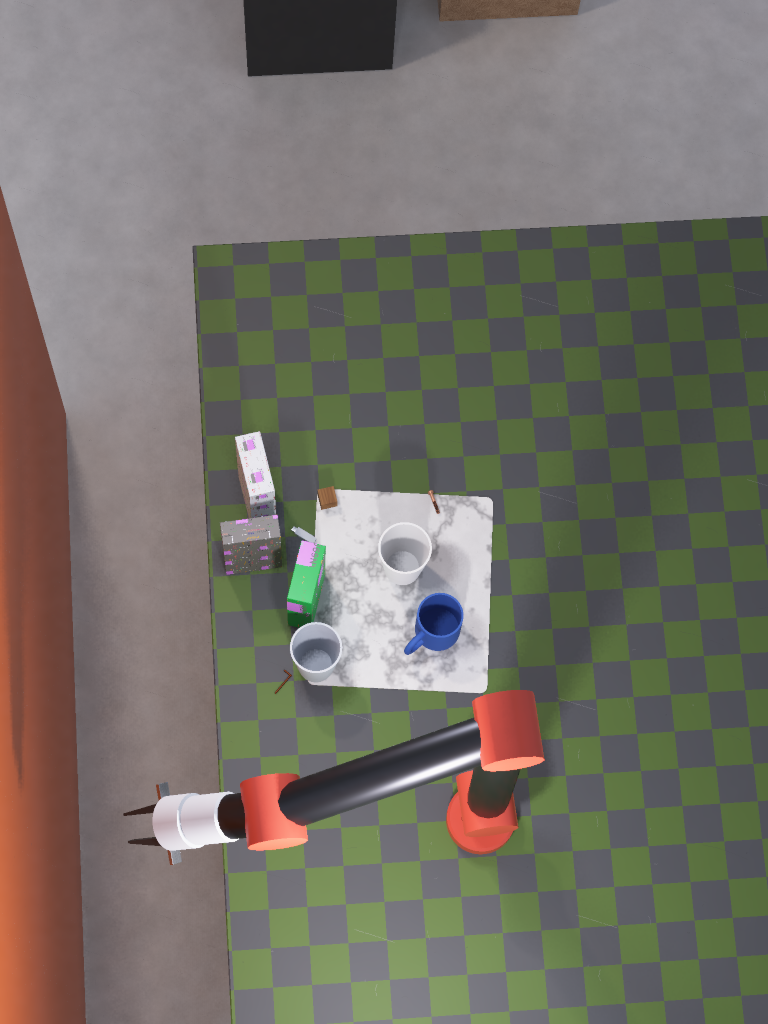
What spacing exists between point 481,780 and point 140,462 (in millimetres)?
1575

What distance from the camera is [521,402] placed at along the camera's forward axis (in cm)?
383.5

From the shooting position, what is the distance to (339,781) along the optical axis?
3084 millimetres

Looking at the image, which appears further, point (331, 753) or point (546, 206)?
point (546, 206)

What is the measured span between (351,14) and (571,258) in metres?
0.981

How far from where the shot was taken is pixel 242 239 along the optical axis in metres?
4.758

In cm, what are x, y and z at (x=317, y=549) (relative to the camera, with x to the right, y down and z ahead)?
(-9.8, 5.5, 358.9)

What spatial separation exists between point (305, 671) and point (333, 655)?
90 millimetres

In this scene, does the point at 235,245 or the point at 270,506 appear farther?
the point at 235,245

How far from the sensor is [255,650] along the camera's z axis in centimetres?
370.6

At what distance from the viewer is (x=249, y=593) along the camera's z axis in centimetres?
373.2

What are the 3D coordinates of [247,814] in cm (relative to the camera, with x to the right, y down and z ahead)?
(-17.5, 38.8, 313.4)

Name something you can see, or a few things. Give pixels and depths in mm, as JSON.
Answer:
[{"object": "box", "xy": [306, 584], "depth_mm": 3573}]

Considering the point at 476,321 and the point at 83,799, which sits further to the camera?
the point at 83,799

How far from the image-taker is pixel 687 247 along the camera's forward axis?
3.921m

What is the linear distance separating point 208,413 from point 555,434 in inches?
21.37

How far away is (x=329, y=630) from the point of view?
11.850ft

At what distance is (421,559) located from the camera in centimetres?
372.0
